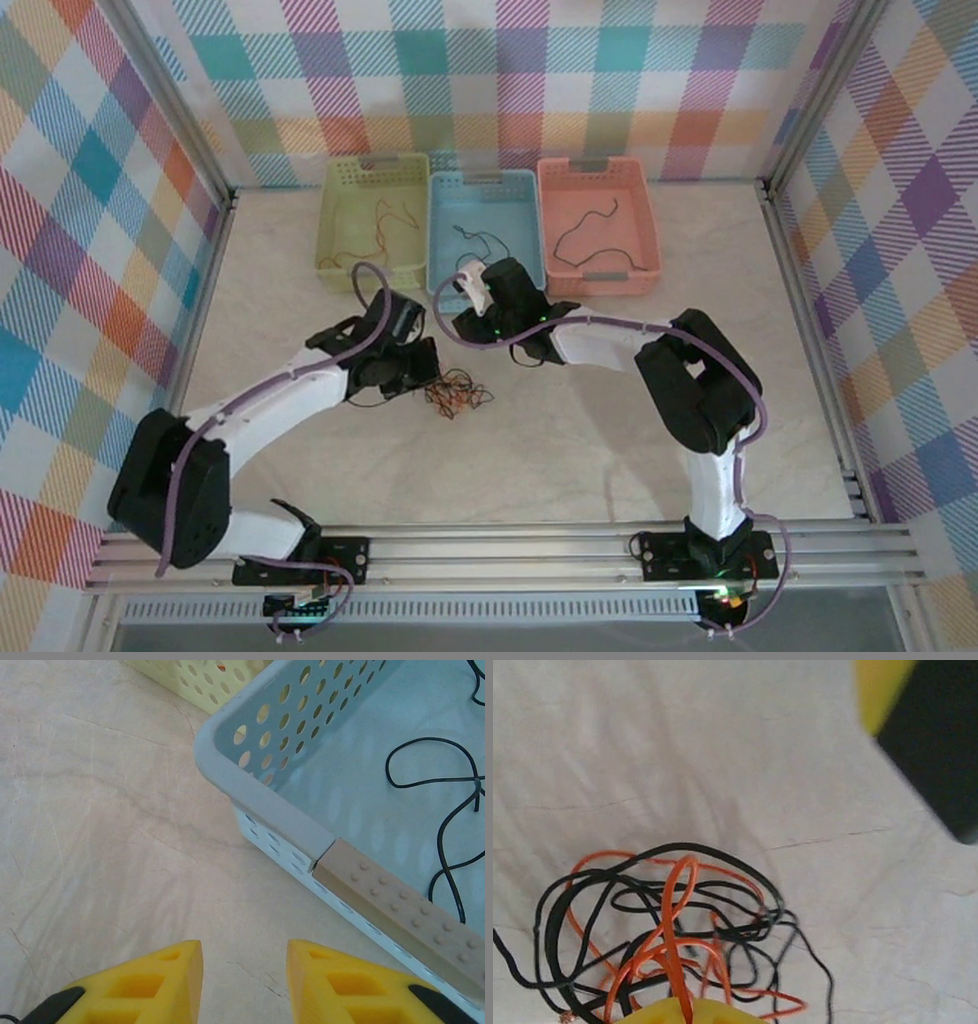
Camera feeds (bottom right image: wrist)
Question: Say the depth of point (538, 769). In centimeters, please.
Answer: 14.6 centimeters

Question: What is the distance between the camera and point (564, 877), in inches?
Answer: 6.0 inches

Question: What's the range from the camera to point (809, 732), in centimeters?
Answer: 20.0 centimeters

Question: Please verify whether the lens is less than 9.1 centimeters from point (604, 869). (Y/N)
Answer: N

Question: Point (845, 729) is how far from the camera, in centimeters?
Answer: 21.1 centimeters

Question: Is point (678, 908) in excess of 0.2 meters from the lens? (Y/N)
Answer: N

